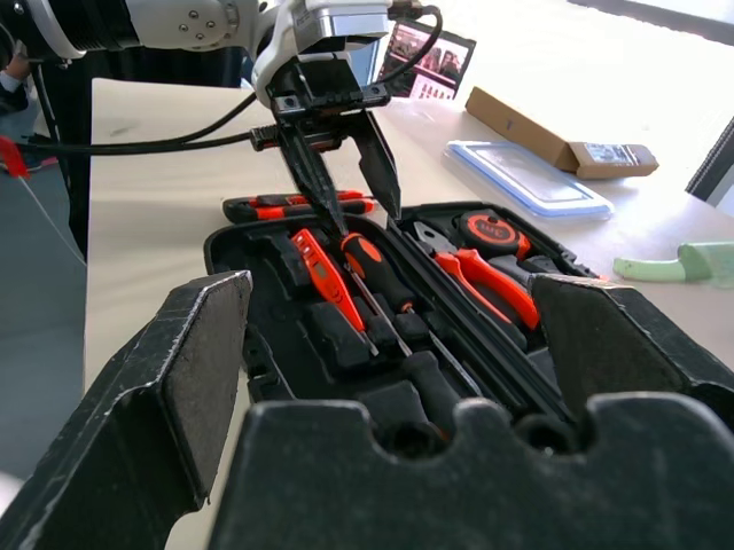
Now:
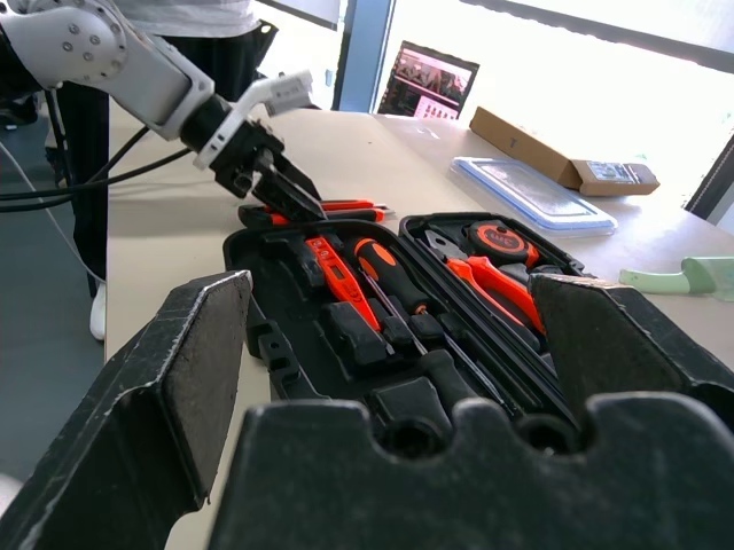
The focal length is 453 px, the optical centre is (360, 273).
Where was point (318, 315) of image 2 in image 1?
[301, 315]
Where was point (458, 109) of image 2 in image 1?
[454, 88]
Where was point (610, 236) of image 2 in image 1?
[606, 222]
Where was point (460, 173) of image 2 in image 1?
[454, 158]
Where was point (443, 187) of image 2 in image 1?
[435, 174]
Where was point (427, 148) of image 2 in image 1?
[420, 131]
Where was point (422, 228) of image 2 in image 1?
[411, 220]
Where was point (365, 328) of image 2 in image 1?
[347, 329]
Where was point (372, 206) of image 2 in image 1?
[361, 197]
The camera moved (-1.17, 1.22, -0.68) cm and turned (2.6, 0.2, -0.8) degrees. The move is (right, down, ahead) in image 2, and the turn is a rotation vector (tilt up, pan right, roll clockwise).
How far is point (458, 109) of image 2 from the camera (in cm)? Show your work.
Same point in image 1: (454, 88)
Lens distortion: small
With the camera's turn undone = (454, 88) rotated by (-2.6, -0.2, 0.8) degrees = (453, 113)
Disparity in x = 453 - 458 = -5 px, too small to triangulate
Estimated depth ≈ 110.1 cm
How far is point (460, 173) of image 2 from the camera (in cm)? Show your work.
Same point in image 1: (454, 158)
Lens distortion: small
With the camera's turn undone = (454, 158) rotated by (-2.6, -0.2, 0.8) degrees = (453, 181)
Disparity in y = 181 - 173 = 8 px, too small to triangulate
Estimated depth ≈ 64.1 cm
